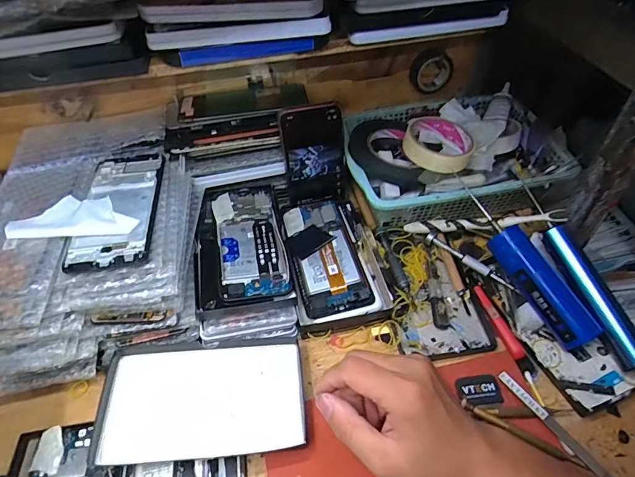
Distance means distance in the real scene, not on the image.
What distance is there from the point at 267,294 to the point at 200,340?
81mm

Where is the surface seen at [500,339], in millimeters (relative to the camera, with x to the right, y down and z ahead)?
(185, 102, 410)

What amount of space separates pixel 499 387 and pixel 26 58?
531 mm

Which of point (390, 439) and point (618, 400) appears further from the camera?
point (618, 400)

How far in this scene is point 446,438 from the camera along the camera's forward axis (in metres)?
0.276

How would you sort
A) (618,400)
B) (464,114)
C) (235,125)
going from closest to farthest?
1. (618,400)
2. (235,125)
3. (464,114)

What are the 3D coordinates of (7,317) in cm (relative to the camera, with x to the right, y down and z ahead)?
(-25.3, 6.4, 33.1)

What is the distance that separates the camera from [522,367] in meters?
0.392

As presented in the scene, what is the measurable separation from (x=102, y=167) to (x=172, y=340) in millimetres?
198

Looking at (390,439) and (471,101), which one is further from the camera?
(471,101)

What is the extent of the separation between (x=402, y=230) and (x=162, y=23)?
0.340 m

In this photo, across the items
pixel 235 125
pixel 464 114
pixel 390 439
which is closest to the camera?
pixel 390 439

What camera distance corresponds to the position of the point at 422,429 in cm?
27.5

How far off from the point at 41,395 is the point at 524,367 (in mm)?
476

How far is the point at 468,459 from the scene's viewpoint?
0.912 ft

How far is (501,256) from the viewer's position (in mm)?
427

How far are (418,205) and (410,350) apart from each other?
6.47 inches

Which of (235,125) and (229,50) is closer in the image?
(229,50)

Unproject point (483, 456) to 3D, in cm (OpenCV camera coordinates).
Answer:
(11.5, 15.1, 27.9)

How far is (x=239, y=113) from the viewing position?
1.513ft

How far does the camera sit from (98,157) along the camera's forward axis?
44.6 centimetres

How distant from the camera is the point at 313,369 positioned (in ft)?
1.351

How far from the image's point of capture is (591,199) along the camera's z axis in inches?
15.56
